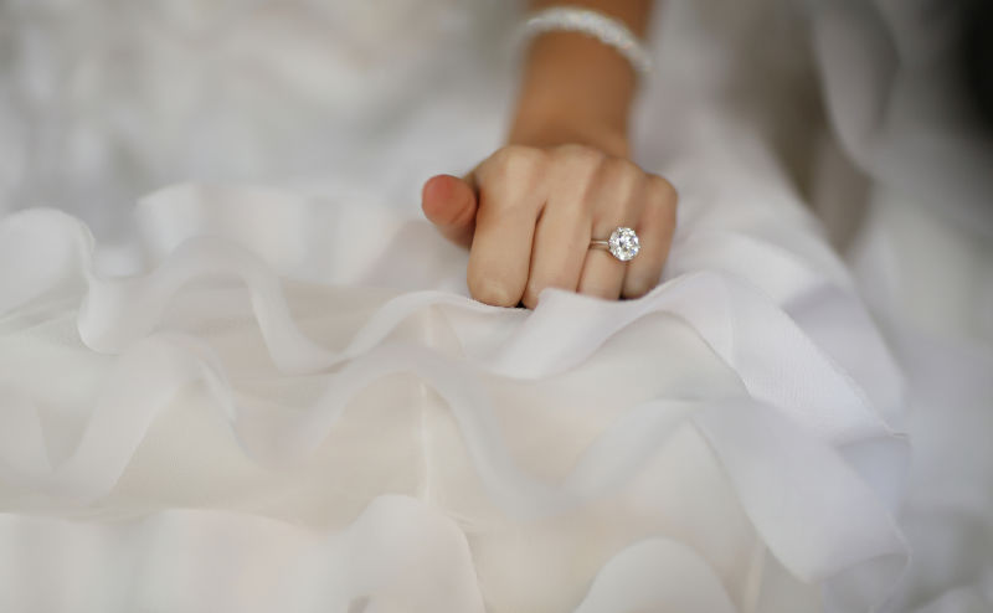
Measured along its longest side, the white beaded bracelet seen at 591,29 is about 2.4 inches.
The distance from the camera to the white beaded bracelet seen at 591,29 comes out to 24.2 inches.
